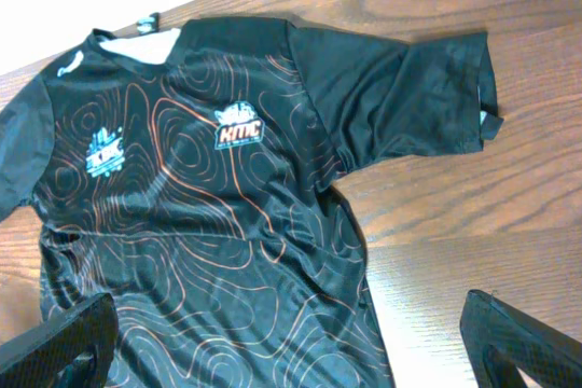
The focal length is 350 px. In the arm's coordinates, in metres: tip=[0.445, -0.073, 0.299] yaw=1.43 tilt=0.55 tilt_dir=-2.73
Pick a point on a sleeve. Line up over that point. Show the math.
Sleeve: pixel (403, 96)
Where the gripper would land: (374, 233)
Offset right in the image ≈ 0.032 m
Offset up in the image ≈ 0.147 m
Image right, in the arm's axes = (cos(yaw), sin(yaw)) = (cos(1.43), sin(1.43)) = (0.140, 0.990)
Image up, in the arm's axes = (-sin(yaw), cos(yaw)) = (-0.990, 0.140)
Move = offset right * image right + offset up * image up = 0.032 * (0.140, 0.990) + 0.147 * (-0.990, 0.140) = (-0.141, 0.052) m
Target = tip + move = (0.445, -0.073) + (-0.141, 0.052) = (0.304, -0.021) m
Length of the move = sqrt((-0.141)^2 + 0.052^2) = 0.150 m
Lined up before moving (within 0.02 m)? 0.150 >= 0.02, so no
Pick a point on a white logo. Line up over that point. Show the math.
White logo: pixel (240, 128)
Where the gripper would land: (374, 233)
Offset right in the image ≈ -0.163 m
Offset up in the image ≈ 0.127 m
Image right, in the arm's axes = (cos(yaw), sin(yaw)) = (cos(1.43), sin(1.43)) = (0.140, 0.990)
Image up, in the arm's axes = (-sin(yaw), cos(yaw)) = (-0.990, 0.140)
Move = offset right * image right + offset up * image up = -0.163 * (0.140, 0.990) + 0.127 * (-0.990, 0.140) = (-0.149, -0.144) m
Target = tip + move = (0.445, -0.073) + (-0.149, -0.144) = (0.296, -0.217) m
Length of the move = sqrt((-0.149)^2 + (-0.144)^2) = 0.207 m
Lined up before moving (within 0.02 m)? 0.207 >= 0.02, so no
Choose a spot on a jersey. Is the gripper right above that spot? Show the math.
Jersey: pixel (174, 160)
Where the gripper would land: (374, 233)
Offset right in the image ≈ -0.264 m
Offset up in the image ≈ 0.092 m
Image right, in the arm's axes = (cos(yaw), sin(yaw)) = (cos(1.43), sin(1.43)) = (0.140, 0.990)
Image up, in the arm's axes = (-sin(yaw), cos(yaw)) = (-0.990, 0.140)
Move = offset right * image right + offset up * image up = -0.264 * (0.140, 0.990) + 0.092 * (-0.990, 0.140) = (-0.128, -0.248) m
Target = tip + move = (0.445, -0.073) + (-0.128, -0.248) = (0.317, -0.321) m
Length of the move = sqrt((-0.128)^2 + (-0.248)^2) = 0.279 m
Lined up (within 0.02 m)? 0.279 >= 0.02, so no
